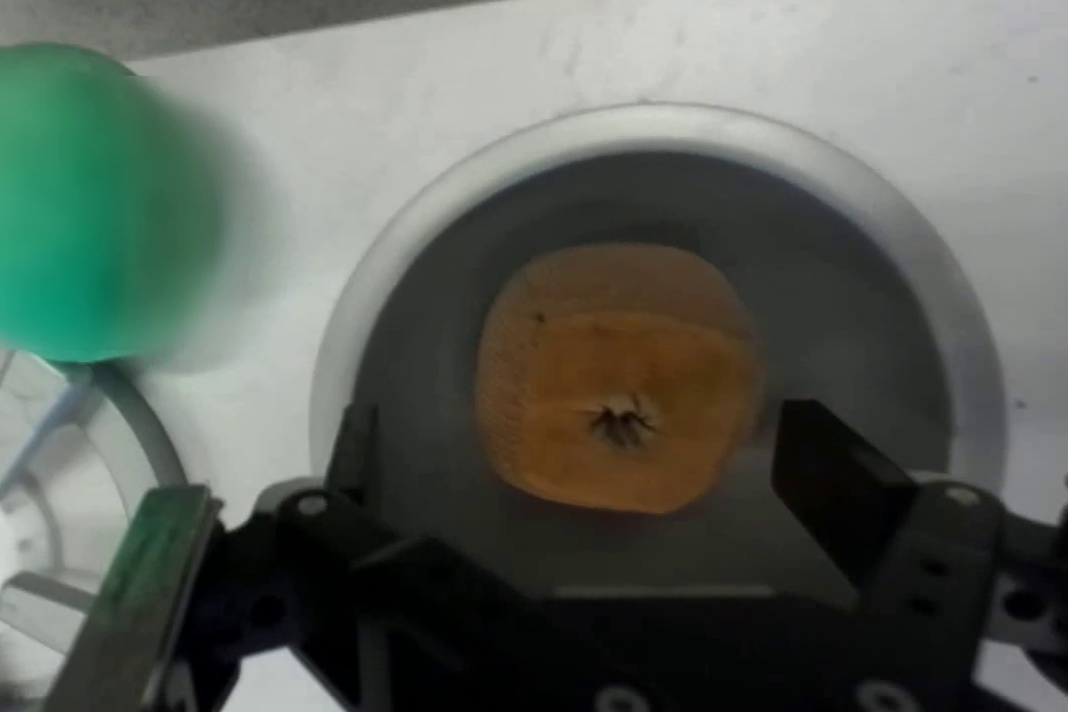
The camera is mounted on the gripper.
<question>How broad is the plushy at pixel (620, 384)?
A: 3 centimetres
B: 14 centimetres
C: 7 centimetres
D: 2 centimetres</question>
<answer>C</answer>
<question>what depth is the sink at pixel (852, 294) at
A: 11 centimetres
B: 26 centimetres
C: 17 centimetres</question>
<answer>C</answer>
